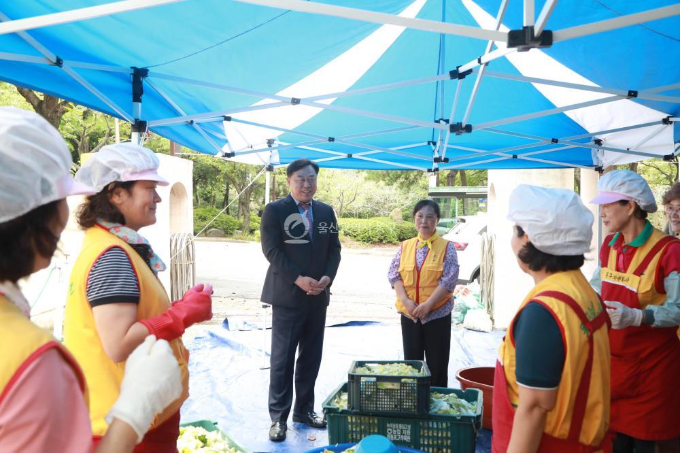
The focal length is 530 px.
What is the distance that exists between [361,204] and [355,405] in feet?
80.1

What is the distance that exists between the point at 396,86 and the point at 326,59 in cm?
69

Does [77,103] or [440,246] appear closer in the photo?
[77,103]

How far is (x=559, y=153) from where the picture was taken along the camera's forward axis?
19.4ft

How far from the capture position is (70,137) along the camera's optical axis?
17156mm

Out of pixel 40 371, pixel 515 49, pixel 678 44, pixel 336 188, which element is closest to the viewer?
pixel 40 371

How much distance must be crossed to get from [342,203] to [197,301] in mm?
26071

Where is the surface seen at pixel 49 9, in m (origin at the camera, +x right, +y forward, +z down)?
(-1.49, 2.74, -1.11)

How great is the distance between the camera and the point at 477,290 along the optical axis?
376 inches

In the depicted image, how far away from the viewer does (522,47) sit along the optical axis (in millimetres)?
2428

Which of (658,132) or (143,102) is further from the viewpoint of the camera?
(658,132)

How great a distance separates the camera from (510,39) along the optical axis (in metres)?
2.39

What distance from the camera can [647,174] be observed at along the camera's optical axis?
65.3 feet

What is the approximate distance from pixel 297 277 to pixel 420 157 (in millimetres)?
2375

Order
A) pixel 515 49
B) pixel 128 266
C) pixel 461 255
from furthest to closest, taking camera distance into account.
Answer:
pixel 461 255
pixel 515 49
pixel 128 266

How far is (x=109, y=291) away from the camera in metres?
1.61

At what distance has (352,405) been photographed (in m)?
3.43

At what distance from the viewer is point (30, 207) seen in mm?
858

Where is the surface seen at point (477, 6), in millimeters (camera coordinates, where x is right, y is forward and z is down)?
(952, 3689, -1521)

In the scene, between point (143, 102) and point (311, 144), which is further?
point (311, 144)

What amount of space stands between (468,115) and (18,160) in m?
3.63

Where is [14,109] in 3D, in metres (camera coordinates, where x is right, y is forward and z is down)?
(-0.56, 0.91, -0.20)

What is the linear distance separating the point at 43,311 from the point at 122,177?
6.34 metres
